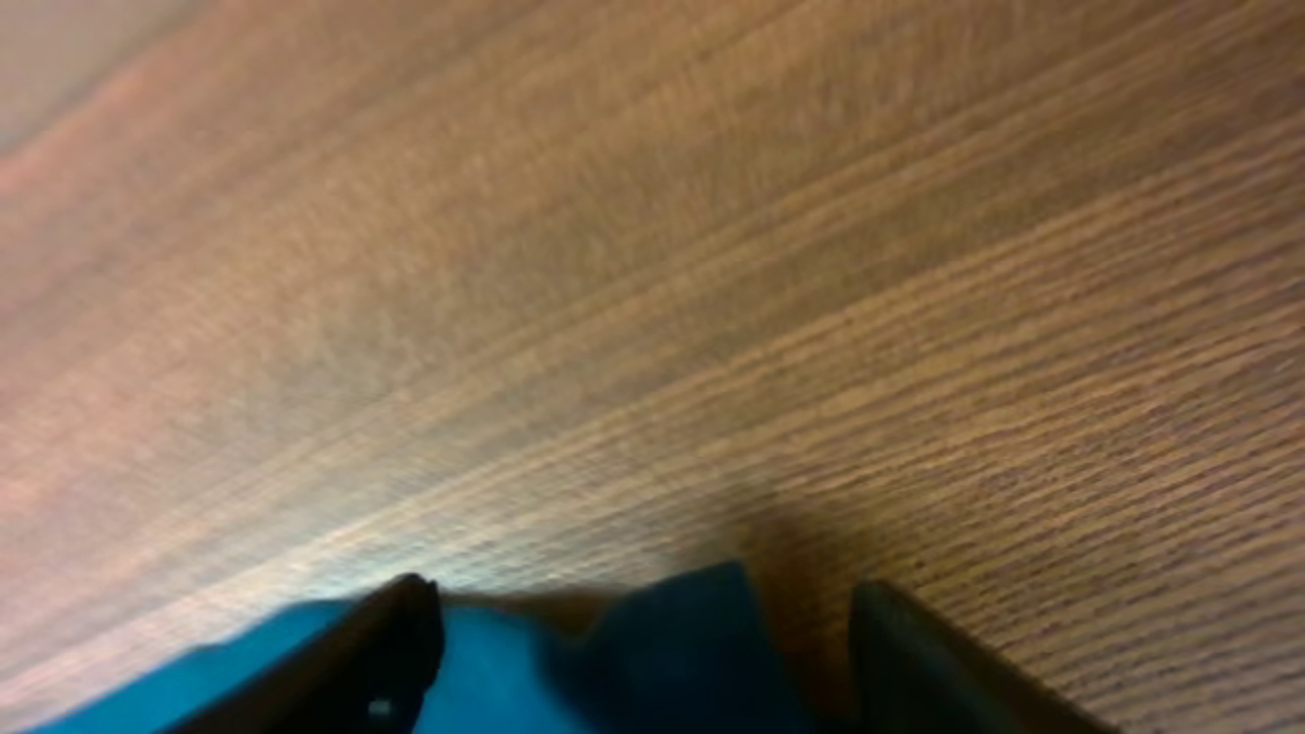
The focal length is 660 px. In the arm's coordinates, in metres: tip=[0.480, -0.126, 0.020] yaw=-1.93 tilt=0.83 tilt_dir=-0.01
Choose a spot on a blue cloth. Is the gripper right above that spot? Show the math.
Blue cloth: at (673, 669)
Spot straight below the gripper: (699, 605)
Gap right in the picture ≈ -0.005 m
Gap up in the picture ≈ -0.010 m
Picture right, in the arm's axes = (cos(yaw), sin(yaw)) = (cos(-1.93), sin(-1.93)) = (-0.352, -0.936)
Picture up, in the arm's axes = (-sin(yaw), cos(yaw)) = (0.936, -0.352)
Move = gap right · picture right + gap up · picture up = -0.005 · (-0.352, -0.936) + (-0.010) · (0.936, -0.352) = (-0.008, 0.008) m
Goal = tip + move = (0.480, -0.126) + (-0.008, 0.008) = (0.472, -0.118) m
Distance to move = √((-0.008)² + 0.008²) = 0.011 m
Lined up (within 0.02 m)? 0.011 < 0.02, so yes
